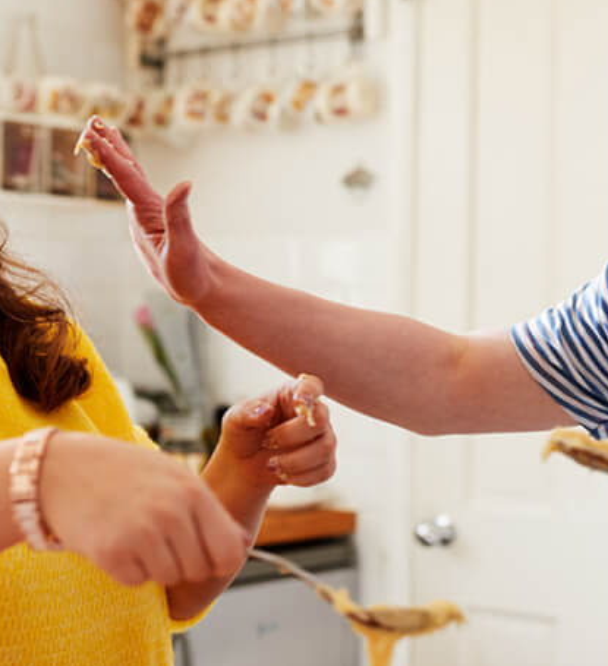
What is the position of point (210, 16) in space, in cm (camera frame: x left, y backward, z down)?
(25, -348, -83)

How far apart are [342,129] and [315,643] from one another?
4.26ft

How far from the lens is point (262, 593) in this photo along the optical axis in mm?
3060

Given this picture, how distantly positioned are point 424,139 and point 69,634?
2.13 meters

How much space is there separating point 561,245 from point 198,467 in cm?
99

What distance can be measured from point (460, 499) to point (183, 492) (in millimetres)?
2316

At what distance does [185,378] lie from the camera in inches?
138

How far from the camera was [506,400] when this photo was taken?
1603 mm

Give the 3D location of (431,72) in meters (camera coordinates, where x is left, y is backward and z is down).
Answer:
(-0.31, -3.19, -0.63)

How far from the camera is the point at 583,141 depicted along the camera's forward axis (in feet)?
9.73

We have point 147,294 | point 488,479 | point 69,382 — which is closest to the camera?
point 69,382

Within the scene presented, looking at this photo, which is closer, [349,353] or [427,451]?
[349,353]

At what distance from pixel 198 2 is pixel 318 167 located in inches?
21.5

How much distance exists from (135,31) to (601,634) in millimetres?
2053

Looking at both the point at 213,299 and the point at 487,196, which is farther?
the point at 487,196

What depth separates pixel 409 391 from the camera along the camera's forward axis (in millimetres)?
1591

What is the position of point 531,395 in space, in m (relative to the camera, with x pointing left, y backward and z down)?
(-0.28, -1.60, 0.08)

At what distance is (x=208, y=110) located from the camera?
3.52m

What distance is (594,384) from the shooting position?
1554 millimetres

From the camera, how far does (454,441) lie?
3.13 metres

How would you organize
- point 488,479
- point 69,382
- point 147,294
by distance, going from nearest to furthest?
1. point 69,382
2. point 488,479
3. point 147,294

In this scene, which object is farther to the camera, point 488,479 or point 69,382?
point 488,479

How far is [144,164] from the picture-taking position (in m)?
3.75
